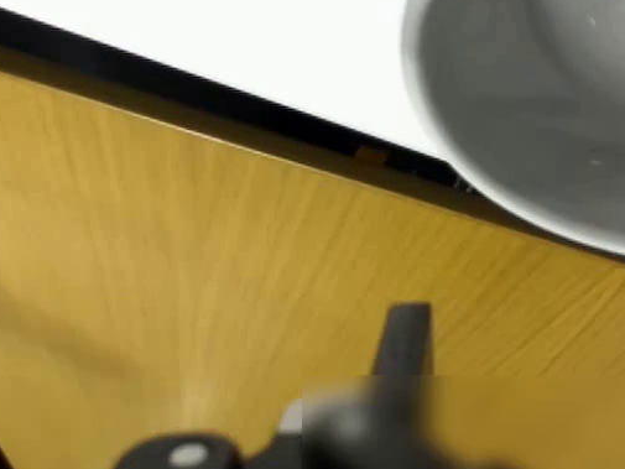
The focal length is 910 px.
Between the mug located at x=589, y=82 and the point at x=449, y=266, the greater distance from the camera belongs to the point at x=449, y=266.
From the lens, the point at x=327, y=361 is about 58cm away.
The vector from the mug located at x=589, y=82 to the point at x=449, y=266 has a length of 21cm.
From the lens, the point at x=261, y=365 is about 62cm away.
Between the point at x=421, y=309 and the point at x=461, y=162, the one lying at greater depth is the point at x=461, y=162.
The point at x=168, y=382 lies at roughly 69cm from the camera.
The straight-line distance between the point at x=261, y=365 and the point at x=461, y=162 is 43cm.
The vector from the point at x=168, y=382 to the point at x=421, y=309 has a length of 56cm.
